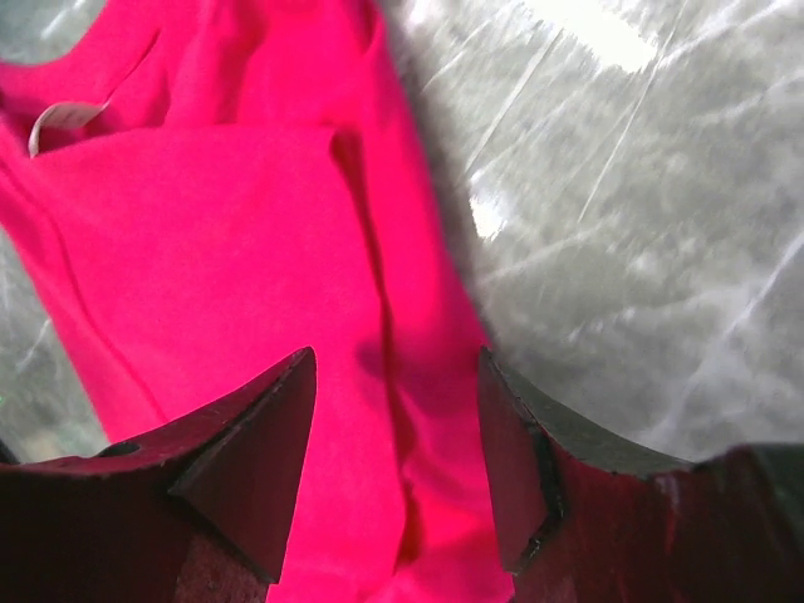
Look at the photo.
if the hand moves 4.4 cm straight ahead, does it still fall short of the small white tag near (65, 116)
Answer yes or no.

Yes.

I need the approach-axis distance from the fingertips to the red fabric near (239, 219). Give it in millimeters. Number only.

52

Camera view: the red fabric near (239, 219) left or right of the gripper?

left

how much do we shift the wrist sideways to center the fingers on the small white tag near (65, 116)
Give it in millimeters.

136 left

